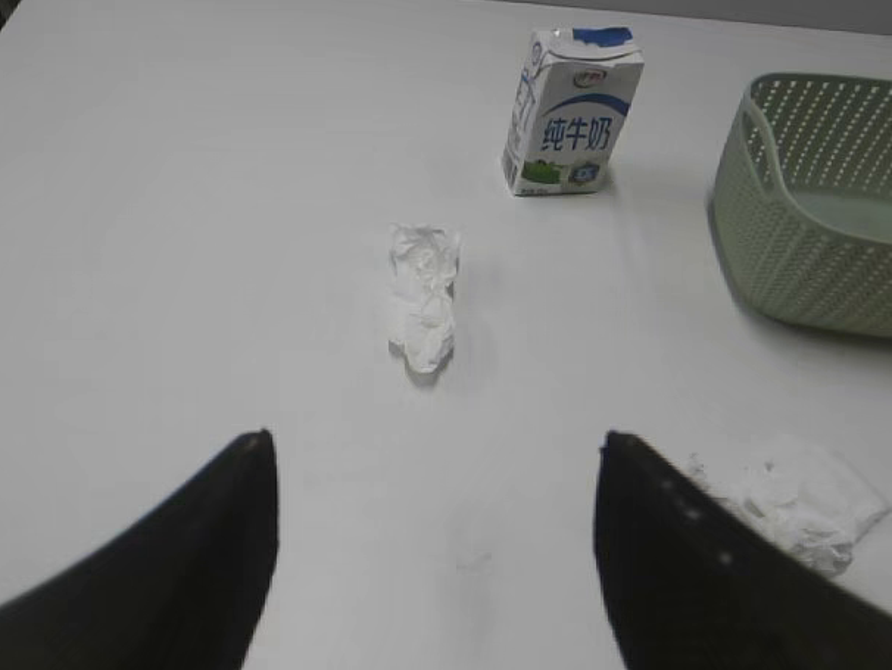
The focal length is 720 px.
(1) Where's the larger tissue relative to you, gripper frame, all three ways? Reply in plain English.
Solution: Move 17.7 cm right, 15.0 cm down and 19.9 cm forward.
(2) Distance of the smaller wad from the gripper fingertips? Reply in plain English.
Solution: It measures 29.1 cm.
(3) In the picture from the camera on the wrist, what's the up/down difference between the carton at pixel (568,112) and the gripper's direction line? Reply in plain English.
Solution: Jog 1.5 cm up.
